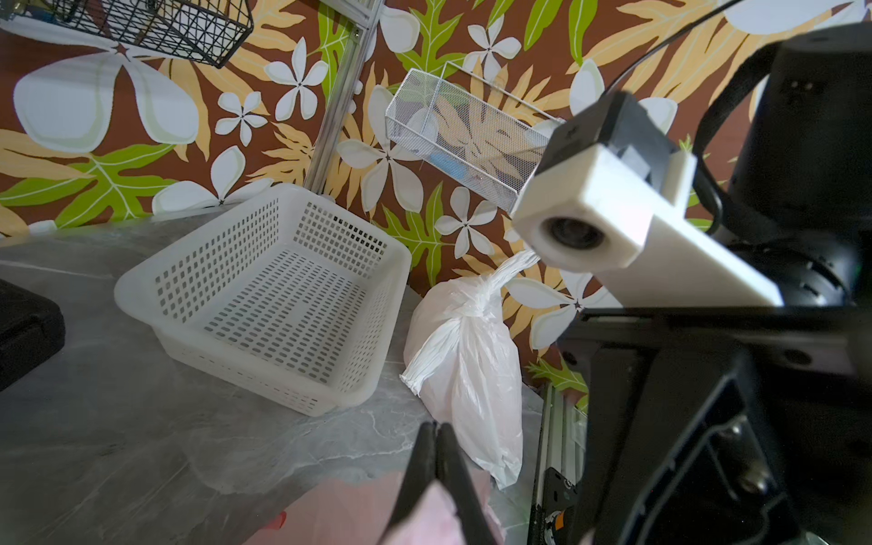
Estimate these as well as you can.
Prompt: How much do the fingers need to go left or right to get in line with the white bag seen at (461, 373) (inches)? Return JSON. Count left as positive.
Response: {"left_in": -1.6}

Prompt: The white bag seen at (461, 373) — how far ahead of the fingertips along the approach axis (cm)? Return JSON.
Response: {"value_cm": 26.2}

